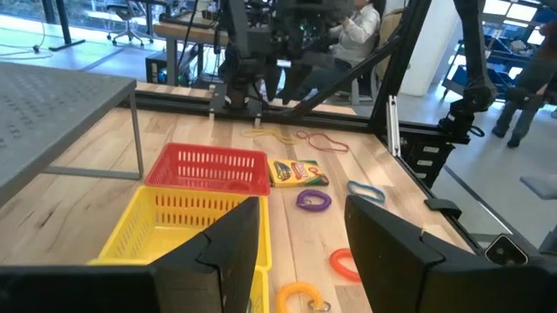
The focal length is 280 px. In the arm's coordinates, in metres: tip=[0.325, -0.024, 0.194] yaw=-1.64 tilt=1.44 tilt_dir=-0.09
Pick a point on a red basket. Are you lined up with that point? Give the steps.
Red basket: pixel (205, 168)
Where the gripper would land, going straight down: below the picture
Error right in the picture ≈ -0.105 m
Error up in the picture ≈ 0.300 m
Picture right, in the arm's axes = (cos(yaw), sin(yaw)) = (cos(-1.64), sin(-1.64)) = (-0.069, -0.998)
Picture up, in the arm's axes = (-sin(yaw), cos(yaw)) = (0.998, -0.069)
Move = error right · picture right + error up · picture up = -0.105 · (-0.069, -0.998) + 0.300 · (0.998, -0.069) = (0.307, 0.084) m
Target = tip + move = (0.325, -0.024) + (0.307, 0.084) = (0.632, 0.060) m
Length of the move = √(0.307² + 0.084²) = 0.318 m
Lined up (within 0.02 m)? 0.318 ≥ 0.02, so no
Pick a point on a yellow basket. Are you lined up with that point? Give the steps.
Yellow basket: pixel (169, 213)
Where the gripper would land, going straight down: below the picture
Error right in the picture ≈ -0.124 m
Error up in the picture ≈ 0.189 m
Picture right, in the arm's axes = (cos(yaw), sin(yaw)) = (cos(-1.64), sin(-1.64)) = (-0.069, -0.998)
Picture up, in the arm's axes = (-sin(yaw), cos(yaw)) = (0.998, -0.069)
Move = error right · picture right + error up · picture up = -0.124 · (-0.069, -0.998) + 0.189 · (0.998, -0.069) = (0.197, 0.111) m
Target = tip + move = (0.325, -0.024) + (0.197, 0.111) = (0.522, 0.087) m
Length of the move = √(0.197² + 0.111²) = 0.226 m
Lined up (within 0.02 m)? 0.226 ≥ 0.02, so no
